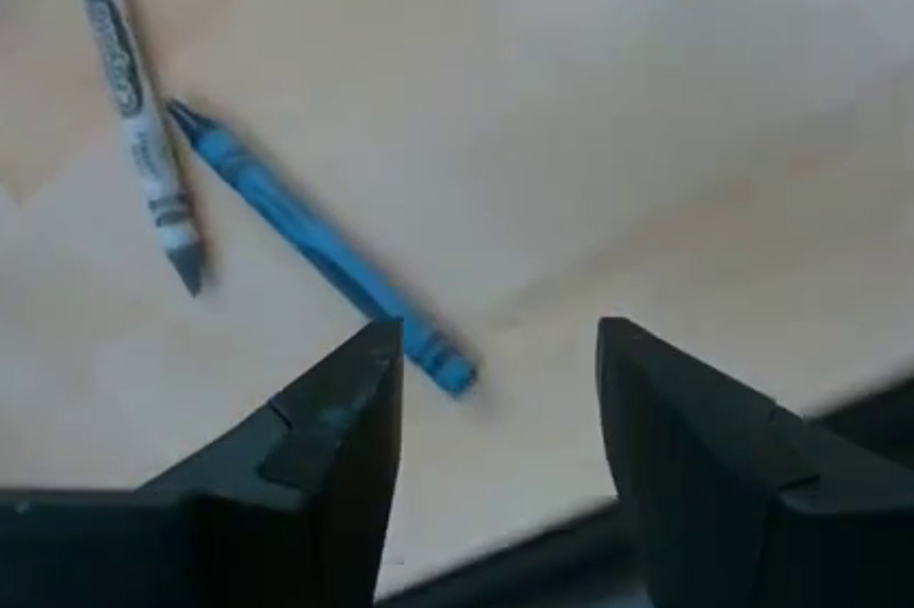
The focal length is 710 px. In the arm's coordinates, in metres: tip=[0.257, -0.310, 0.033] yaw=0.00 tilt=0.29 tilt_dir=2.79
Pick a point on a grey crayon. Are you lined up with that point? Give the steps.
Grey crayon: pixel (129, 92)
Spot straight below the gripper: (544, 276)
Offset right in the picture ≈ -0.095 m
Offset up in the picture ≈ 0.037 m
Picture right, in the arm's axes = (cos(yaw), sin(yaw)) = (cos(0.00), sin(0.00)) = (1.000, 0.000)
Picture up, in the arm's axes = (-sin(yaw), cos(yaw)) = (0.000, 1.000)
Move = offset right × picture right + offset up × picture up = -0.095 × (1.000, 0.000) + 0.037 × (0.000, 1.000) = (-0.095, 0.037) m
Goal = tip + move = (0.257, -0.310) + (-0.095, 0.037) = (0.162, -0.273) m
Distance to move = √((-0.095)² + 0.037²) = 0.102 m
Lined up (within 0.02 m)? 0.102 ≥ 0.02, so no
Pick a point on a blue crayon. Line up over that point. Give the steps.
Blue crayon: pixel (313, 244)
Spot straight below the gripper: (544, 276)
Offset right in the picture ≈ -0.051 m
Offset up in the picture ≈ 0.004 m
Picture right, in the arm's axes = (cos(yaw), sin(yaw)) = (cos(0.00), sin(0.00)) = (1.000, 0.000)
Picture up, in the arm's axes = (-sin(yaw), cos(yaw)) = (0.000, 1.000)
Move = offset right × picture right + offset up × picture up = -0.051 × (1.000, 0.000) + 0.004 × (0.000, 1.000) = (-0.051, 0.004) m
Goal = tip + move = (0.257, -0.310) + (-0.051, 0.004) = (0.206, -0.306) m
Distance to move = √((-0.051)² + 0.004²) = 0.051 m
Lined up before moving (within 0.02 m)? 0.051 ≥ 0.02, so no
